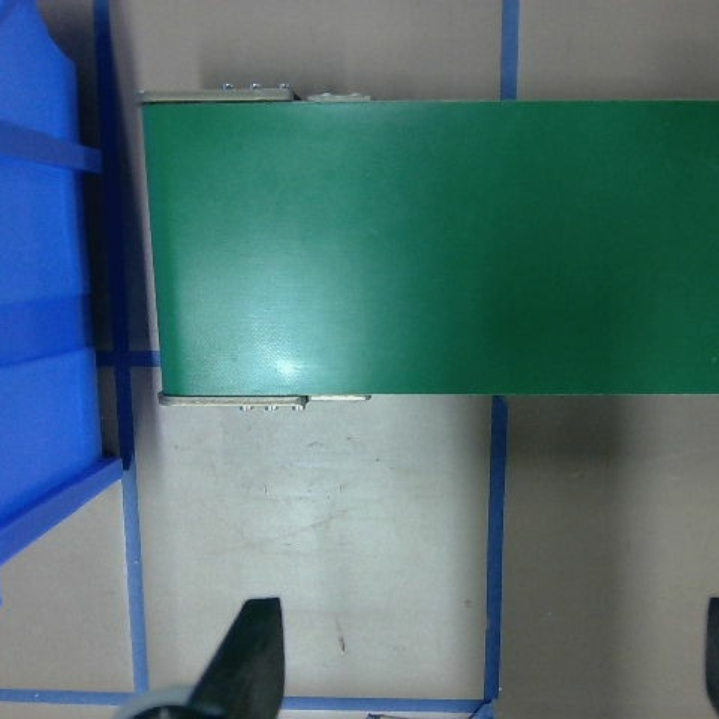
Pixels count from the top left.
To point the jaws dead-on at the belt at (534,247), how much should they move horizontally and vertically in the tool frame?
It's 3.0 centimetres to the right and 9.3 centimetres up.
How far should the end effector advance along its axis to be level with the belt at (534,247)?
20.9 centimetres or so.
